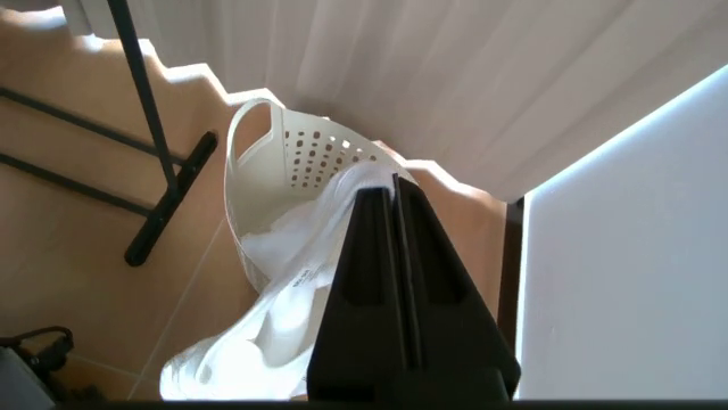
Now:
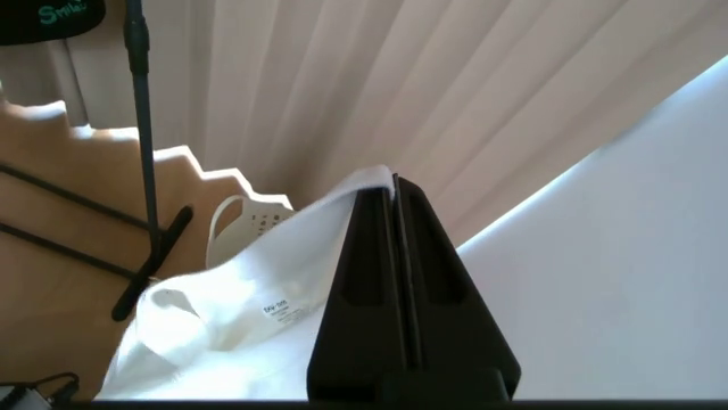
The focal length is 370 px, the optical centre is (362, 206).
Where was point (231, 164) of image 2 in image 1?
[259, 84]
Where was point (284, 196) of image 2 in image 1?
[326, 117]
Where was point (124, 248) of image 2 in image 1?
[139, 182]
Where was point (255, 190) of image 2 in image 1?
[289, 109]
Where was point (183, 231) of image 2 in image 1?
[206, 162]
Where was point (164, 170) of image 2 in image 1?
[181, 91]
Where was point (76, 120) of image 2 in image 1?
[79, 29]
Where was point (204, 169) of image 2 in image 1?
[227, 90]
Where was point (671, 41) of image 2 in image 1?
out of view
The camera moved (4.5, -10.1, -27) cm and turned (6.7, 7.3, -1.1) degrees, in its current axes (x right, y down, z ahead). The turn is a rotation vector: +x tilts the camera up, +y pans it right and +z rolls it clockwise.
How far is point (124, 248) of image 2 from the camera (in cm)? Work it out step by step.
Same point in image 1: (139, 182)
Lens distortion: small
With the camera's turn undone = (139, 182) rotated by (-6.7, -7.3, 1.1) degrees = (70, 220)
Shift in x = 70 - 124 = -54 px
Pixels from centre = 70 - 362 = -292 px
Depth = (focal length * move right - pixels from centre * move ahead) / shift = (370 * 4.5 - (-292) * (-27)) / (-54) = (1665 - 7884) / (-54) = -6219 / (-54) = 115.2 cm
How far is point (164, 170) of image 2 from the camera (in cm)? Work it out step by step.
Same point in image 1: (181, 91)
Lens distortion: small
With the camera's turn undone = (181, 91) rotated by (-6.7, -7.3, 1.1) degrees = (127, 126)
Shift in y = 126 - 170 = -44 px
Pixels from centre = 126 - 206 = -80 px
Depth = (focal length * move down - pixels from centre * move ahead) / shift = (370 * (-10.1) - (-80) * (-27)) / (-44) = (-3737 - 2160) / (-44) = -5897 / (-44) = 134.0 cm
